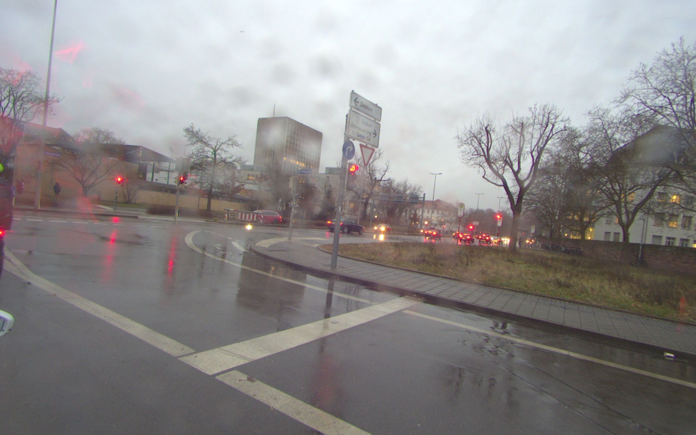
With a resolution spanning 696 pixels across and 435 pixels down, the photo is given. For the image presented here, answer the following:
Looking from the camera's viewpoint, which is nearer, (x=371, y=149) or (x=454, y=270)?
(x=371, y=149)

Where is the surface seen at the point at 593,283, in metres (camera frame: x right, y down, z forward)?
(8.18, 1.82, 12.00)

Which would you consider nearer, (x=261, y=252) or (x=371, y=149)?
(x=371, y=149)

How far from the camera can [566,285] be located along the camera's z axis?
36.4 feet

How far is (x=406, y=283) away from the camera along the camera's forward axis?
9786 millimetres

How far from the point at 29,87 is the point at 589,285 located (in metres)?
17.9

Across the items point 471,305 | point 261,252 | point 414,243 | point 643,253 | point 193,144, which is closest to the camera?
point 471,305

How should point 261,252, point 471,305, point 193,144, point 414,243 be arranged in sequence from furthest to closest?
point 193,144
point 414,243
point 261,252
point 471,305

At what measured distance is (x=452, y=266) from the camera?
12992 millimetres

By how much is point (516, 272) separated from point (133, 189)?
50.6m

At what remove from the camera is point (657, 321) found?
8.31m

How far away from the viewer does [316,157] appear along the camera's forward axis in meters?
11.1

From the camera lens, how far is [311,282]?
886cm

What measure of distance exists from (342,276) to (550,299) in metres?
5.62

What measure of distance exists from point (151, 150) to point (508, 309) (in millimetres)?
77058

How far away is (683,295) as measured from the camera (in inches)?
477

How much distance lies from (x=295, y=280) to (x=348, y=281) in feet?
5.31

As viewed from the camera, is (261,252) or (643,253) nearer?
(261,252)

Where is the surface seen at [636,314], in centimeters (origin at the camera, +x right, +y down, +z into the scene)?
(705, 207, 880)

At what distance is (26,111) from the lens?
10.2 meters

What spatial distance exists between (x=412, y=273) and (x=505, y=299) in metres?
3.29

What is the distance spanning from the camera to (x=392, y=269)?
11.8 meters

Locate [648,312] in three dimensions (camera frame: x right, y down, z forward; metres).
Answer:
(7.41, 2.04, 8.87)
